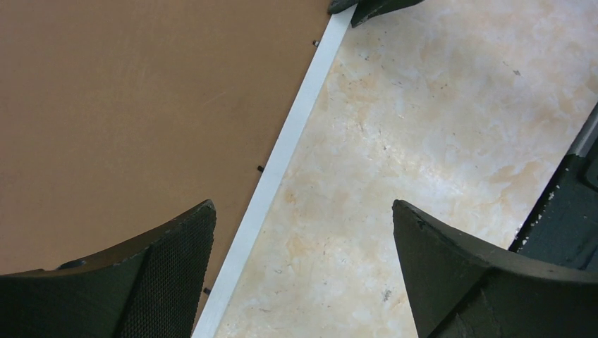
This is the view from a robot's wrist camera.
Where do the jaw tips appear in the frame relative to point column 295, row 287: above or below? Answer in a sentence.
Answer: In the frame, the jaw tips are above point column 295, row 287.
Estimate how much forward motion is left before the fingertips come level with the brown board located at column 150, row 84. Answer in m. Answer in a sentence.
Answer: Depth-wise, along the approach, the brown board located at column 150, row 84 lies in front of the fingers by 0.169 metres.
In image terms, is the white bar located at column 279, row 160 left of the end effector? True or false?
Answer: true
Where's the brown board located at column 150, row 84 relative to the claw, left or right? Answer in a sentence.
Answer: To bring the tool in line with the brown board located at column 150, row 84, nudge it left.
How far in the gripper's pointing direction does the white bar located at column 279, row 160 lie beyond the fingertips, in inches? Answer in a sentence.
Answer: The approach-axis offset between the TCP and the white bar located at column 279, row 160 is 4.6 inches.
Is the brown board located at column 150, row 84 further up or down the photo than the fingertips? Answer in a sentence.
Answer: The brown board located at column 150, row 84 is further up in the photo.
